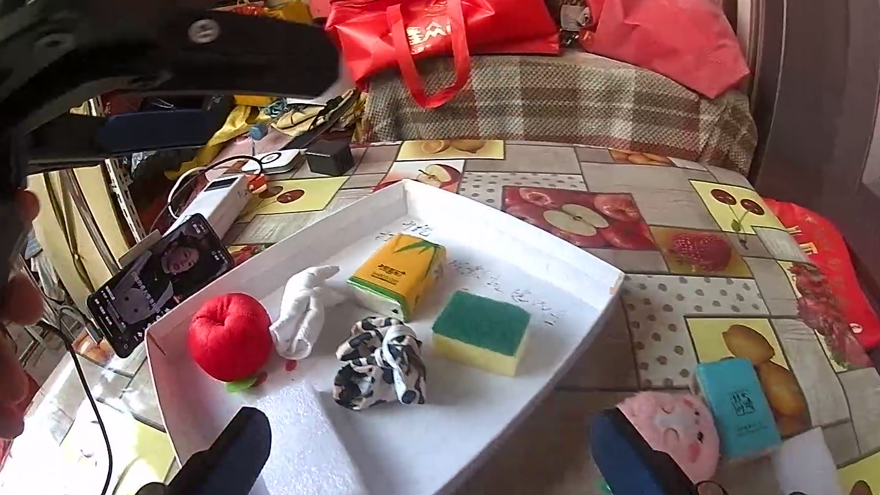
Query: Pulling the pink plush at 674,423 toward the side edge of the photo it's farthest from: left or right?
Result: left
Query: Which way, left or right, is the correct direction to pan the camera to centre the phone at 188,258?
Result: left
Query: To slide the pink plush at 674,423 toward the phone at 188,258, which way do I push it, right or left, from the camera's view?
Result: left
